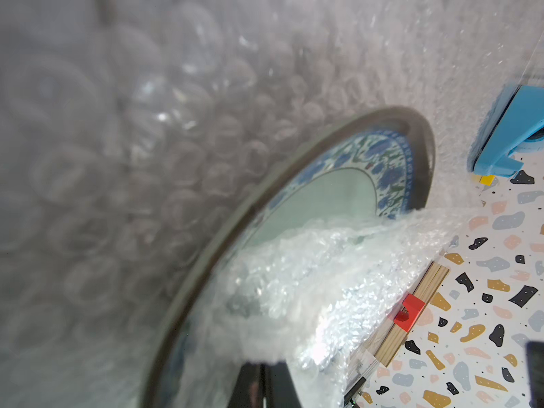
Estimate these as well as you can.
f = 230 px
point (x=523, y=275) vs point (x=193, y=236) nearer camera: point (x=193, y=236)
range to point (x=521, y=55): 21.4cm
point (x=193, y=236) to point (x=529, y=166) dist: 80.4cm
